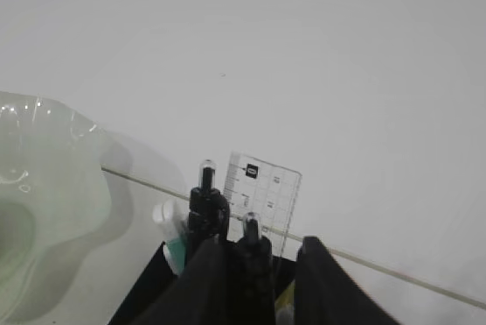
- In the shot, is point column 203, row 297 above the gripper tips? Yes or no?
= No.
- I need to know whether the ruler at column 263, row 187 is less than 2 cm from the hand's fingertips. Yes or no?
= No.
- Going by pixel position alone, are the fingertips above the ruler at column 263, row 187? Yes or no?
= No.
